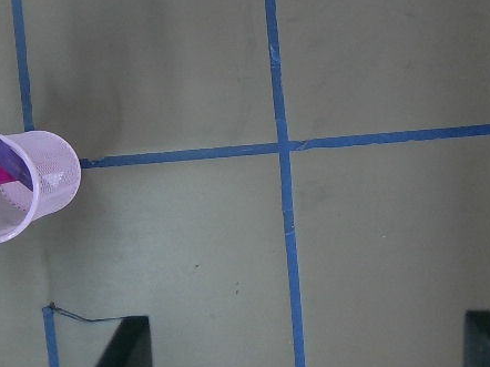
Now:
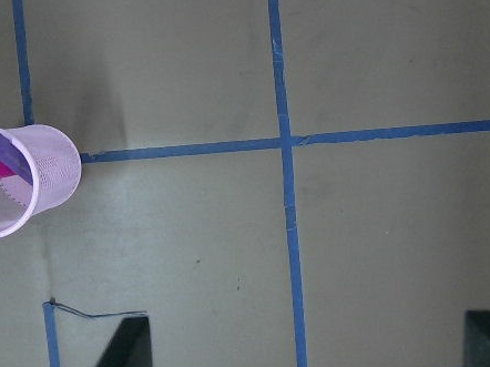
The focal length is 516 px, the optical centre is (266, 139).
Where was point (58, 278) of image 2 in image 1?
[57, 283]
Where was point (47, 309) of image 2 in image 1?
[46, 314]
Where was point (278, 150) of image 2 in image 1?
[276, 155]
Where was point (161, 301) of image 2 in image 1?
[160, 305]
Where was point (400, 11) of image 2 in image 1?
[396, 17]
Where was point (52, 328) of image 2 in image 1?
[52, 333]
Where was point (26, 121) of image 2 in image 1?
[26, 127]
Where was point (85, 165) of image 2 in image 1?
[85, 171]
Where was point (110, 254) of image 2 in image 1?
[109, 259]
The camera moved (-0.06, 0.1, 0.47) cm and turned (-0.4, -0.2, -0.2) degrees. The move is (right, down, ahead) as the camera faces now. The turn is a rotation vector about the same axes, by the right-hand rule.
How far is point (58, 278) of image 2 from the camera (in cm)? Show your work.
Match in image 1: (57, 283)
Lens distortion: small
Corrected for the turn = (57, 283) rotated by (0.4, 0.2, 0.2) degrees = (59, 278)
Shift in x = 59 - 58 = 1 px, too small to triangulate
Estimated depth ≈ 50.6 cm
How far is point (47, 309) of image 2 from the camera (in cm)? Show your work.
Match in image 1: (46, 314)
Lens distortion: small
Corrected for the turn = (46, 314) rotated by (0.4, 0.2, 0.2) degrees = (48, 309)
Shift in x = 48 - 47 = 1 px, too small to triangulate
Estimated depth ≈ 50.8 cm
